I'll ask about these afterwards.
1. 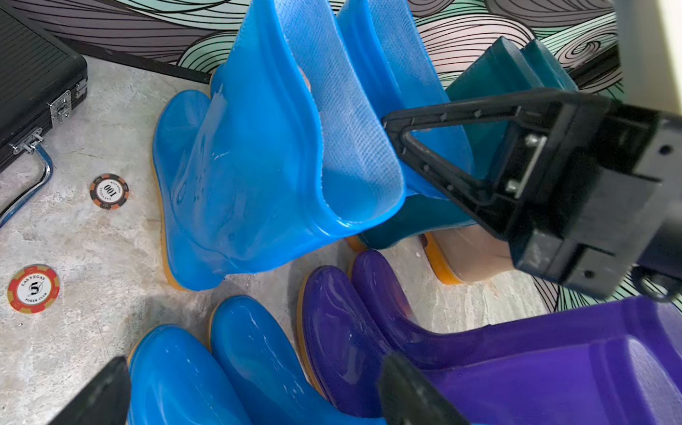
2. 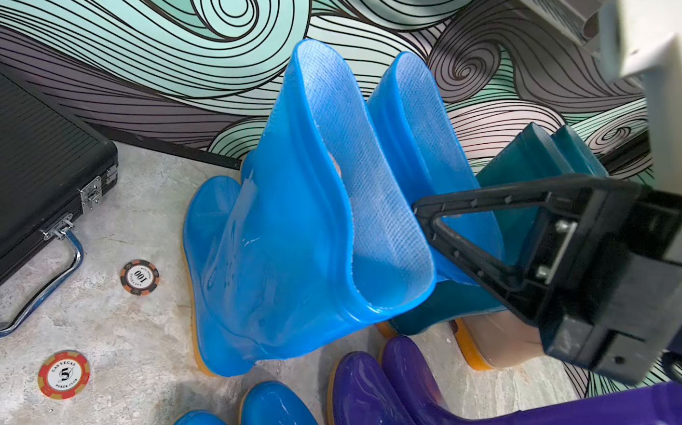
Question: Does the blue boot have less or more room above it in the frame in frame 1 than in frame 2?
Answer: less

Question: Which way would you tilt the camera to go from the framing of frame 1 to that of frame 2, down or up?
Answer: up

